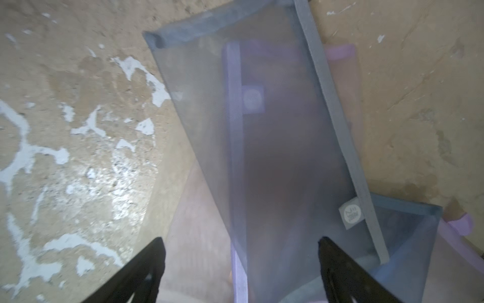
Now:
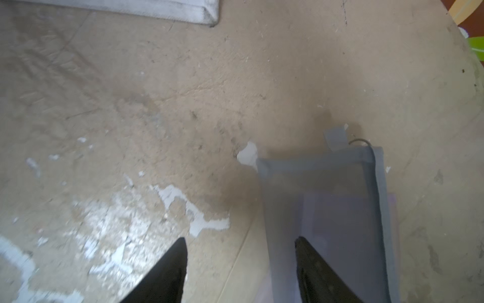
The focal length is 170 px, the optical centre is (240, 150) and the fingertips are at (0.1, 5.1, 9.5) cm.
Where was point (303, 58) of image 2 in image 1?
out of view
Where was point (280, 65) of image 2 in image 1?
out of view
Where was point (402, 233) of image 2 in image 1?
[397, 115]
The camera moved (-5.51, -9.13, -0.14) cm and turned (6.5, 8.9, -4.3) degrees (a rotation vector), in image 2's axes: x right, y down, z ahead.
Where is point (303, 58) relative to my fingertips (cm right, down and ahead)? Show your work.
In image 1: out of view, so can't triangulate
Depth ≈ 17.2 cm
Right of the camera ≈ 6.4 cm
Down from the camera ≈ -8.7 cm
Offset = (right, down, depth) - fingertips = (6.4, -8.7, 17.2) - (0.1, 5.1, 9.5) = (6.3, -13.8, 7.7) cm
Between the fingers? no
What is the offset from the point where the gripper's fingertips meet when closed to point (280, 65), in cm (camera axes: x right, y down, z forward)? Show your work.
In image 1: out of view, so can't triangulate
Depth ≈ 16.6 cm
Right of the camera ≈ 3.9 cm
Down from the camera ≈ -7.8 cm
Offset = (right, down, depth) - fingertips = (3.9, -7.8, 16.6) - (0.1, 5.1, 9.5) = (3.8, -12.9, 7.1) cm
Between the fingers? no
